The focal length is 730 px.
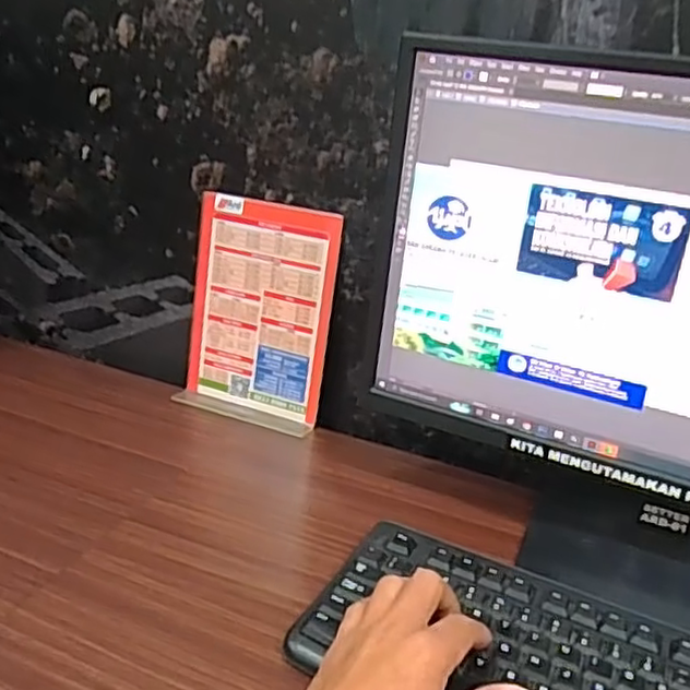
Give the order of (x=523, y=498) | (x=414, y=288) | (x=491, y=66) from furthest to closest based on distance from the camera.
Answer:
(x=523, y=498)
(x=414, y=288)
(x=491, y=66)

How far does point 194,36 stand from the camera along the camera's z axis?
684 millimetres

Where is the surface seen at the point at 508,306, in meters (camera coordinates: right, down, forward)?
(0.120, -0.029, 0.538)

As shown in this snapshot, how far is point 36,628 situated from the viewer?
455 mm

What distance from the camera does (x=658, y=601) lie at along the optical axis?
0.520 m

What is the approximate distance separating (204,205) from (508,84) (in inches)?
13.67

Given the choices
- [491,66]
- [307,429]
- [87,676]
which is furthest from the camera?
[307,429]

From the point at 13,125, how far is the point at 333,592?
63.5cm

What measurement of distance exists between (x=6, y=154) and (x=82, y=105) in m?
0.131

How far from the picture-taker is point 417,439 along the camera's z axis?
0.745 metres

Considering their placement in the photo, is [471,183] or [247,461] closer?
[471,183]

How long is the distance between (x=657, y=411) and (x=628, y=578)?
0.427ft

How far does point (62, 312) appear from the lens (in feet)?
2.846

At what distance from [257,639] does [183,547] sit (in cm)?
10.6

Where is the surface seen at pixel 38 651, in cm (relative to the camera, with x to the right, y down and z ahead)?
(-18.4, 18.4, 43.8)

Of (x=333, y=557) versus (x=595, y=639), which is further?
(x=333, y=557)

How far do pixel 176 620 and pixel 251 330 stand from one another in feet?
1.089

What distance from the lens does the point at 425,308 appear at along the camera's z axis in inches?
22.41

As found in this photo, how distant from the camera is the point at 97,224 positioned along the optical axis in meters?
0.800

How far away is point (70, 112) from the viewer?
767mm

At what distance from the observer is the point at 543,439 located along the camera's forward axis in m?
0.555

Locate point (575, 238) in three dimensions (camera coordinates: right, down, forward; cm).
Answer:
(15.9, -7.3, 50.3)

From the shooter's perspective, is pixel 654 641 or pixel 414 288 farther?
pixel 414 288
